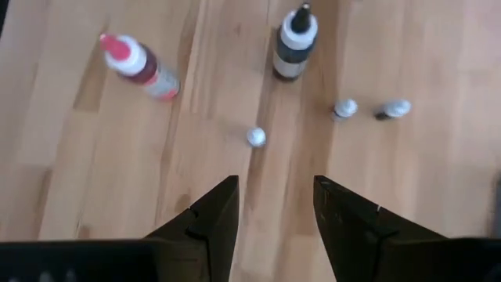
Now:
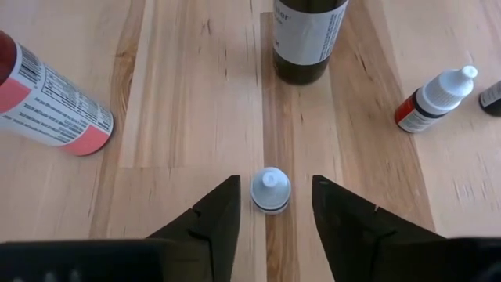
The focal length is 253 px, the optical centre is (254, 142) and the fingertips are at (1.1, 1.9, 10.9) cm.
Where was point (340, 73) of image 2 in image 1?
[308, 79]
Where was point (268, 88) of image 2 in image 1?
[267, 80]
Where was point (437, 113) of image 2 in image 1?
[341, 117]
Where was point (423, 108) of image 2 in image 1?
[337, 113]
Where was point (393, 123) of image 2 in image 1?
[328, 113]
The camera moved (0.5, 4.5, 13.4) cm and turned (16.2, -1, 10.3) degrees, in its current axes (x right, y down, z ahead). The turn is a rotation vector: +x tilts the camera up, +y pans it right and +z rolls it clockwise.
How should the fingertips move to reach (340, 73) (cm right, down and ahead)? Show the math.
Match in image 1: (308, 79)
Lens distortion: small
Without the rotation = (308, 79) rotated by (-16.2, 1, -10.3) degrees = (305, 143)
Parallax in y = 143 − 73 = 70 px
Pixels from centre = 143 − 142 = 1 px
Depth = (focal length × move down − pixels from centre × move ahead) ÷ parallax = (253 × 4.5 − 1 × 13.4) ÷ 70 = (1138.5 − 13.4) ÷ 70 = 1125.1 ÷ 70 = 16.1 cm
Right of the camera = (x − centre x) × depth ÷ focal length = (340 − 254) × 16.1 ÷ 253 = 5.5 cm
Down from the camera = (y − centre y) × depth ÷ focal length = (73 − 142) × 16.1 ÷ 253 = -4.4 cm
Offset = (right, down, depth) − fingertips = (5.5, -4.4, 16.1) − (1.1, 1.9, 10.9) = (4.4, -6.3, 5.2) cm
Is that point where the fingertips would close? no
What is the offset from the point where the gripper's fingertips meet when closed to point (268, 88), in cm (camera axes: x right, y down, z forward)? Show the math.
Match in image 1: (267, 80)
Lens distortion: small
Without the rotation = (267, 80) rotated by (-16.2, 1, -10.3) degrees = (266, 151)
Parallax in y = 151 − 88 = 63 px
Pixels from centre = 151 − 142 = 9 px
Depth = (focal length × move down − pixels from centre × move ahead) ÷ parallax = (253 × 4.5 − 9 × 13.4) ÷ 63 = (1138.5 − 120.6) ÷ 63 = 1017.9 ÷ 63 = 16.2 cm
Right of the camera = (x − centre x) × depth ÷ focal length = (268 − 254) × 16.2 ÷ 253 = 0.9 cm
Down from the camera = (y − centre y) × depth ÷ focal length = (88 − 142) × 16.2 ÷ 253 = -3.5 cm
Offset = (right, down, depth) − fingertips = (0.9, -3.5, 16.2) − (1.1, 1.9, 10.9) = (-0.2, -5.4, 5.3) cm
Is that point where the fingertips would close? no
